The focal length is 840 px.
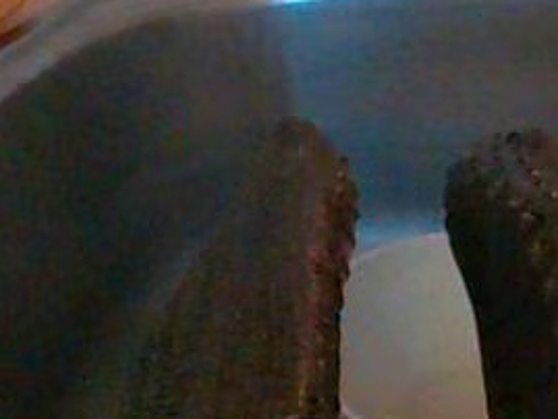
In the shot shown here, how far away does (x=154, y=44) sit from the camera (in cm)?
44.8

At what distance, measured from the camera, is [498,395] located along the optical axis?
0.083m

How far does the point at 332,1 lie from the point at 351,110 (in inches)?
2.54

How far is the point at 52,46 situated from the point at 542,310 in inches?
14.86

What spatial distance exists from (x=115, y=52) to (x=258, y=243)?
376 millimetres

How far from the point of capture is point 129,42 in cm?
43.9

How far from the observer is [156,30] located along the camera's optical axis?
0.450 m

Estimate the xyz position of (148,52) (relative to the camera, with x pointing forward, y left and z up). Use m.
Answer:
(0.445, 0.070, 0.085)

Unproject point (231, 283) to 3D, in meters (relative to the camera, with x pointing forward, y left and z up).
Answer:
(0.072, 0.004, -0.006)

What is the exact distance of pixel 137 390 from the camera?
68mm

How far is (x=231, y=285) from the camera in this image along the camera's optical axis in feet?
0.235

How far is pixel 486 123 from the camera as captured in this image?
0.470 meters

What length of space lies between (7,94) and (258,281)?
318 mm

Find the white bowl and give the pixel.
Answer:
(411,374)

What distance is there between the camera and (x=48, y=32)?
43.0 cm
